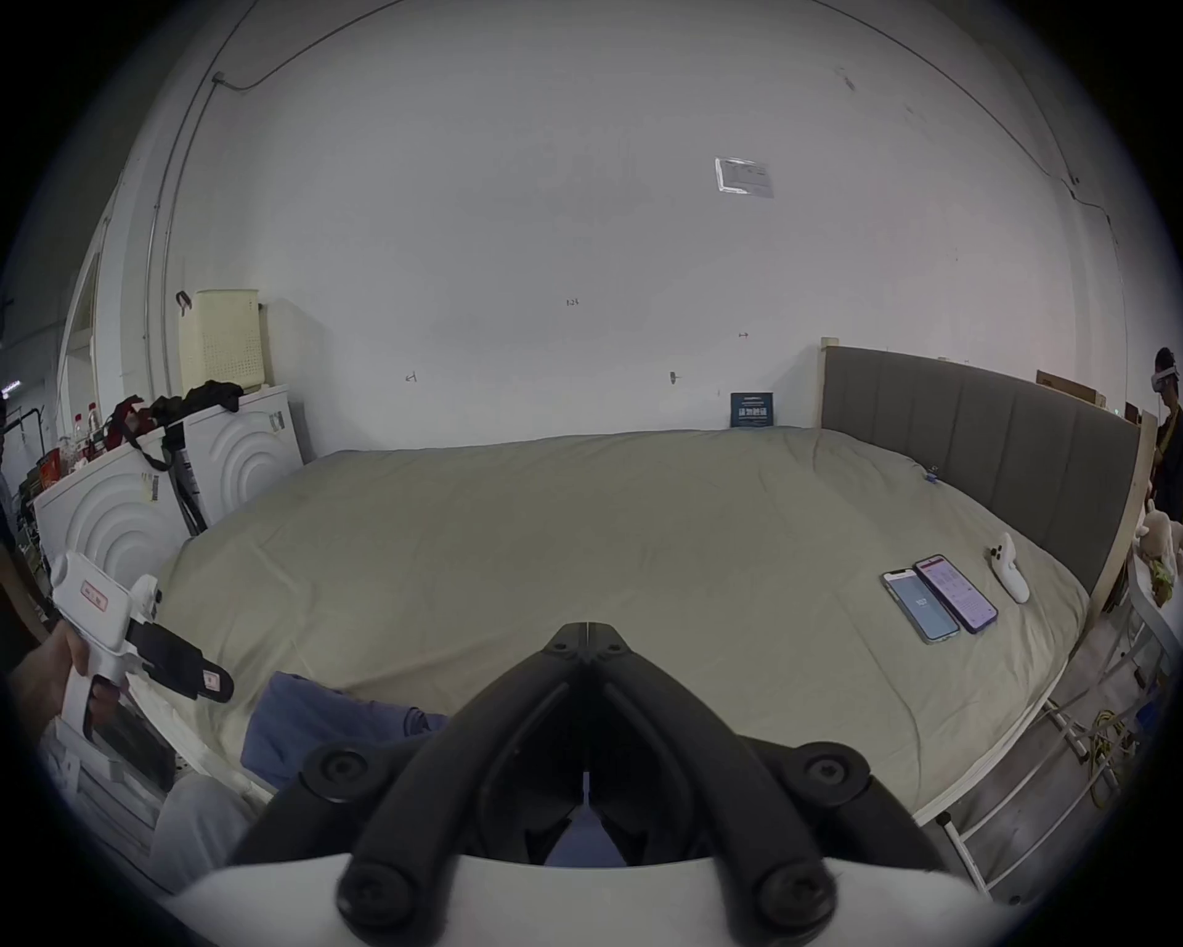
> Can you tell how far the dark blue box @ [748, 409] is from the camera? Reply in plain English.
The dark blue box @ [748, 409] sits about 120.8 centimetres away.
